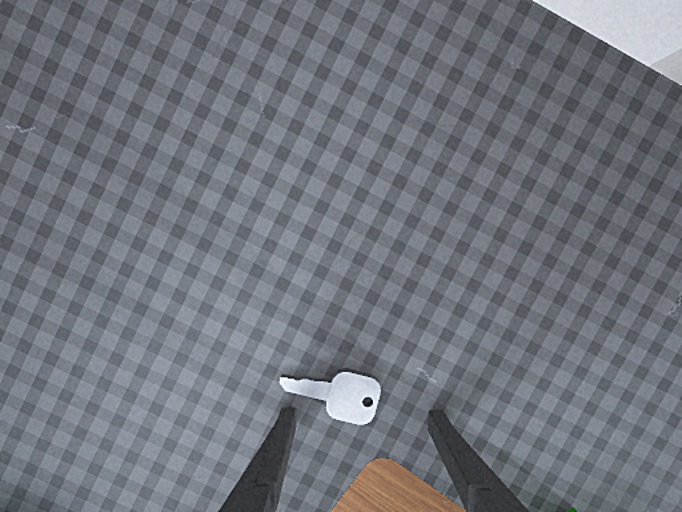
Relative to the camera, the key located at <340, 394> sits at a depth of eleven centimetres.
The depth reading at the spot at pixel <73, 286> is eleven centimetres.
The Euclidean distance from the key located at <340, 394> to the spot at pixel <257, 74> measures twelve centimetres.
